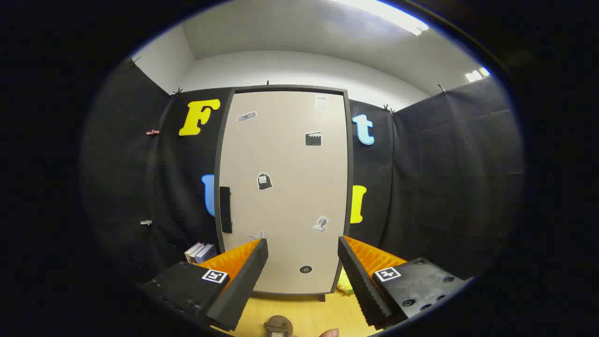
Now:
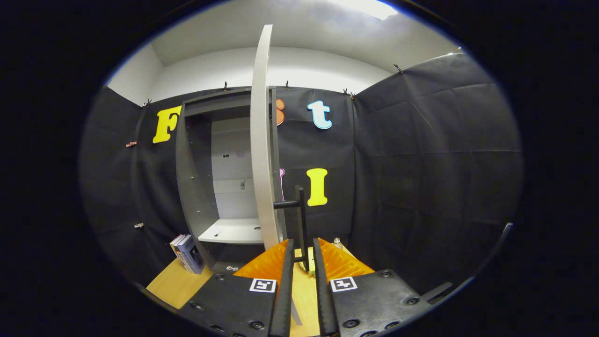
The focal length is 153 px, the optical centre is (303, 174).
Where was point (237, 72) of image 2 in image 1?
[274, 74]
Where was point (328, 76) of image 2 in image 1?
[363, 91]
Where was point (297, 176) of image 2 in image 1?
hidden
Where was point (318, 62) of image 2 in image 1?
[355, 76]
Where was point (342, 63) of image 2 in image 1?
[376, 80]
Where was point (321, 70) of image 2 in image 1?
[357, 85]
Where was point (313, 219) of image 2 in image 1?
hidden
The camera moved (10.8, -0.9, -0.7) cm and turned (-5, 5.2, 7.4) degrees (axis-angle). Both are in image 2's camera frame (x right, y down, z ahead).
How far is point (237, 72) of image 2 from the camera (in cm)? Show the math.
Same point in image 1: (274, 74)
Lens distortion: too large to triangulate
Depth by eye: about 91.9 cm
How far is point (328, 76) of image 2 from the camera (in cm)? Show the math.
Same point in image 1: (363, 91)
Lens distortion: too large to triangulate
Depth by eye: about 116.5 cm
